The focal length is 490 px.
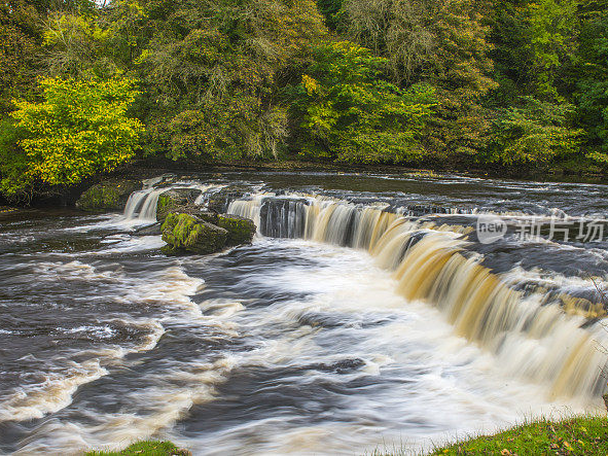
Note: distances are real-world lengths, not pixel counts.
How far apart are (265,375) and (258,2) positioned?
18.6 metres

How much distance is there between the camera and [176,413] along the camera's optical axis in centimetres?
551

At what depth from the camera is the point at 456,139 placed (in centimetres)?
2474

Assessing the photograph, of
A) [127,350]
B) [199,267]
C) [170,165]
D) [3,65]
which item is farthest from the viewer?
[170,165]

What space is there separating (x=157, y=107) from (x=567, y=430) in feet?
67.6

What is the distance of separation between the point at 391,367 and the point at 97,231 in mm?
11752

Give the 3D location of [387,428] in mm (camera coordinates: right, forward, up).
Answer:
(894, 5307, -2157)

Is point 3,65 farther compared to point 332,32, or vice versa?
point 332,32

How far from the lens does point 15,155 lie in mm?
18124

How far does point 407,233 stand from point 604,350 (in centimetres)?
626

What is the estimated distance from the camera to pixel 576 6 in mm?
26960

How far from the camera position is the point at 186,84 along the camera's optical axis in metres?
21.3

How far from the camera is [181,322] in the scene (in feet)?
27.2

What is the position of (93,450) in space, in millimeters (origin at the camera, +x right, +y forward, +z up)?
(-1970, 4547, -2075)

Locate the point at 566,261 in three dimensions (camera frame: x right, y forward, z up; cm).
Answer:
(452, 857, -58)

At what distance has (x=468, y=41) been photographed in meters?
24.8

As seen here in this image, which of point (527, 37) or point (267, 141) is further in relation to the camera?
point (527, 37)

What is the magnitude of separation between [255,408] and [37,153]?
16.5m

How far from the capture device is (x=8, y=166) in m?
18.1

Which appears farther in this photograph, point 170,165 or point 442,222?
point 170,165

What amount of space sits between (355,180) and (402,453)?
53.9 feet

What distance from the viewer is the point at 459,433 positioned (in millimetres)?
5186

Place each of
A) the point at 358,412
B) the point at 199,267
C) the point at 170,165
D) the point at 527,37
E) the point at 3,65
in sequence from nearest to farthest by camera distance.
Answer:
the point at 358,412 < the point at 199,267 < the point at 3,65 < the point at 170,165 < the point at 527,37
